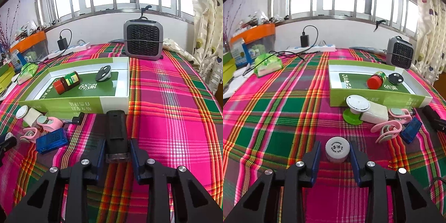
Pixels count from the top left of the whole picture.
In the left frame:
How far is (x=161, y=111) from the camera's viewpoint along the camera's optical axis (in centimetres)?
15.3

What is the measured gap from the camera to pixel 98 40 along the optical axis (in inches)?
22.88

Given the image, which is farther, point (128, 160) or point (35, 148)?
point (35, 148)

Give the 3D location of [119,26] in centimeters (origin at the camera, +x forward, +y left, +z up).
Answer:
(49.8, -4.0, 52.8)

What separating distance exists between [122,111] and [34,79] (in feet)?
1.272

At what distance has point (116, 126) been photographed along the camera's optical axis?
123 mm

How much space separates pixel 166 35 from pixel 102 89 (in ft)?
2.104

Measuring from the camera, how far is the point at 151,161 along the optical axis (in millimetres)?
74

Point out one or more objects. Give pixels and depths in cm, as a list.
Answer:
- black cylinder (117, 132): 11.8 cm
- green box (89, 104): 14.9 cm

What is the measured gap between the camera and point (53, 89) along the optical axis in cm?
23.3

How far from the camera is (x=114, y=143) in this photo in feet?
0.362

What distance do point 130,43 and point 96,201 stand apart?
1.169ft

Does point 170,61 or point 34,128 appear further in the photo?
point 170,61

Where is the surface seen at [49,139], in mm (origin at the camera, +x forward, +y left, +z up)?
(127, 88, -38)

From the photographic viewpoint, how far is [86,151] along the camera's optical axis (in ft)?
0.412

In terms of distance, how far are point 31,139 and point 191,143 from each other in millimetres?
238

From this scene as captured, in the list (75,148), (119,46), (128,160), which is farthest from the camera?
(119,46)

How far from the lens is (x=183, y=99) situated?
6.49 inches
